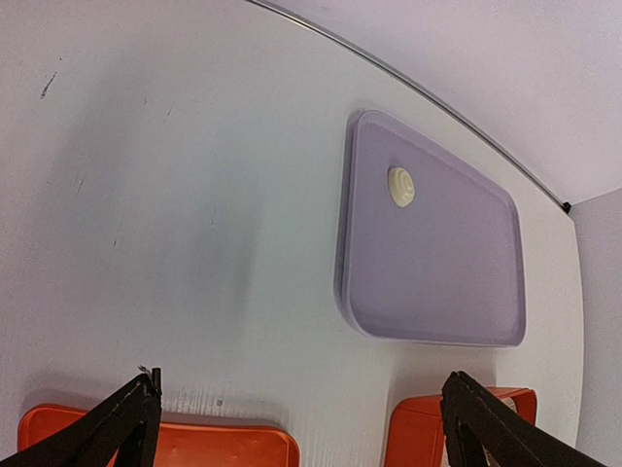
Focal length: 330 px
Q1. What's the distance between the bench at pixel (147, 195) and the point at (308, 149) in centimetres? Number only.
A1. 14.0

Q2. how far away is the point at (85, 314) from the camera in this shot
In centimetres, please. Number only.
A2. 16.8

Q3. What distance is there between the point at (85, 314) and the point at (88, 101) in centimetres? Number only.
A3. 15.2

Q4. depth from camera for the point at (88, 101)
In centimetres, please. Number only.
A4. 19.9

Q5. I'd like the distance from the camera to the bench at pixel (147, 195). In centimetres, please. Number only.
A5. 20.7

